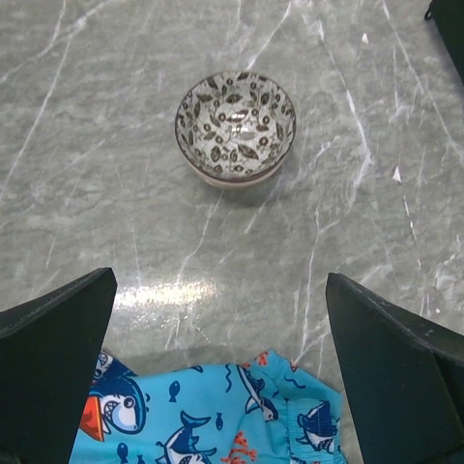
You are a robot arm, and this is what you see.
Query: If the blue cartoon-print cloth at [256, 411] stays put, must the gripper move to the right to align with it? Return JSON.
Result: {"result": true}
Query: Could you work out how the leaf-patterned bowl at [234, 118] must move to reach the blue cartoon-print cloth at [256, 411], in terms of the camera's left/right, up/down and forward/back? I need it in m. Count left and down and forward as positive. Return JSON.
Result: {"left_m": -0.020, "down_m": 0.282, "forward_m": -0.083}
